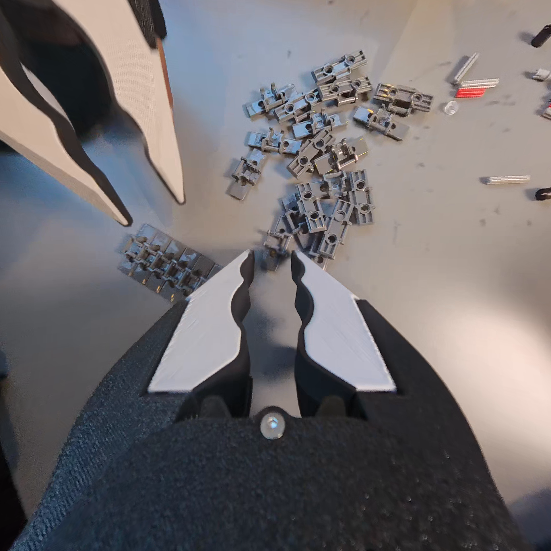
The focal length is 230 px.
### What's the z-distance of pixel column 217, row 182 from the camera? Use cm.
approximately 17.0cm

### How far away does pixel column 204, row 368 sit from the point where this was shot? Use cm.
approximately 6.8cm

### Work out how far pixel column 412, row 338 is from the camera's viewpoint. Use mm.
approximately 147mm

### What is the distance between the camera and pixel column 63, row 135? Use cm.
approximately 10.1cm

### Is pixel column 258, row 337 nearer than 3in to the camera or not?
no

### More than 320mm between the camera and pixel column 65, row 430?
no

